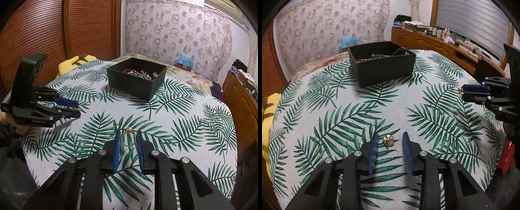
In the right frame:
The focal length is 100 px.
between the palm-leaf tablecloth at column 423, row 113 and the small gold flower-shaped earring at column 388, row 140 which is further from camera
The palm-leaf tablecloth
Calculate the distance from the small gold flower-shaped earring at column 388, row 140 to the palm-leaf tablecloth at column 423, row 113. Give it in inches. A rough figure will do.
3 inches
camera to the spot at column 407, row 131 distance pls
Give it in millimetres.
138 millimetres
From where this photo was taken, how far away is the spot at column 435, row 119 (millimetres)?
153 millimetres
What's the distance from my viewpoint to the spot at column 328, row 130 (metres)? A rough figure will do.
0.13 metres
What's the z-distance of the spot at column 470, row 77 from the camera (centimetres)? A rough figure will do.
28 centimetres
